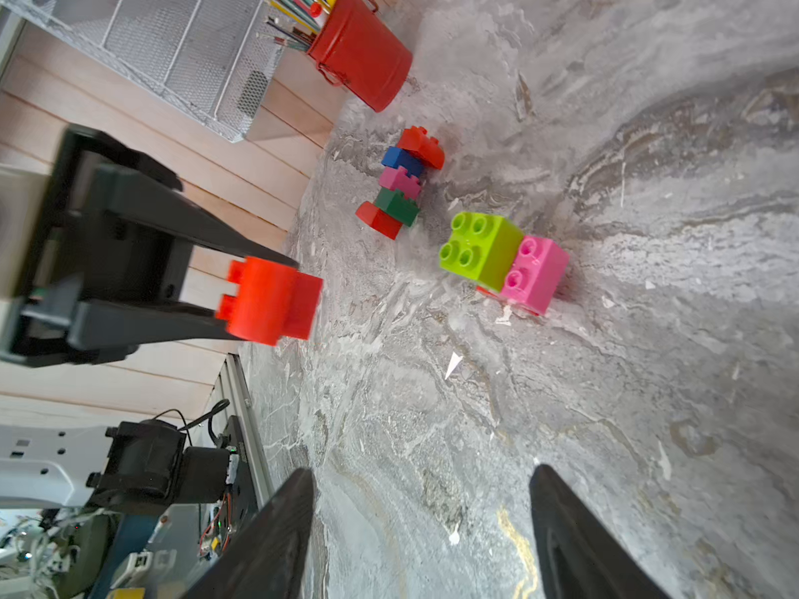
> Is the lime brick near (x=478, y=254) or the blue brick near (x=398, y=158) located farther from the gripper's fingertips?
The blue brick.
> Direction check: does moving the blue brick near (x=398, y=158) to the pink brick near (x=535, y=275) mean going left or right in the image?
Right.
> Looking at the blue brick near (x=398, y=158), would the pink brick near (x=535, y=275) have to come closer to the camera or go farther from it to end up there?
Farther.
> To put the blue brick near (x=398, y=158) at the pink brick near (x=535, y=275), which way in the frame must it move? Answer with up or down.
Down.
